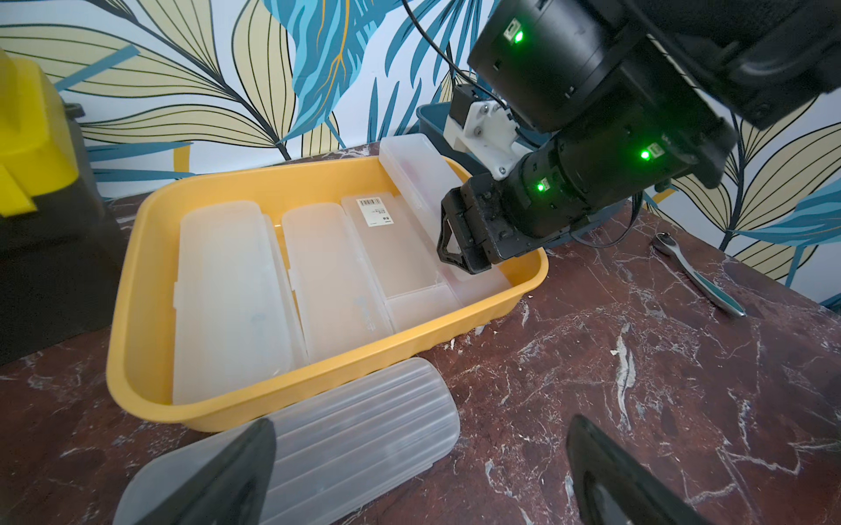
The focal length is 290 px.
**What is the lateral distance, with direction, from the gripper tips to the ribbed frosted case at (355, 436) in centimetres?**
Left 4.8 cm.

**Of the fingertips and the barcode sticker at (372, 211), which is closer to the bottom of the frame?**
The fingertips.

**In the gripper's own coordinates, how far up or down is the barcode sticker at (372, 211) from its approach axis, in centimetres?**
Down 2.9 cm.

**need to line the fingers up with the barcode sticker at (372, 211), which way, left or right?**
Left.

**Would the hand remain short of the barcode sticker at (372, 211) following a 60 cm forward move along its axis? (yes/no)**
No.

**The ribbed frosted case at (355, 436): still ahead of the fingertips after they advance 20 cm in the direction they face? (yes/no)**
No.

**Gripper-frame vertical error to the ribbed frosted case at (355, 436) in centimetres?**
Down 12.1 cm.

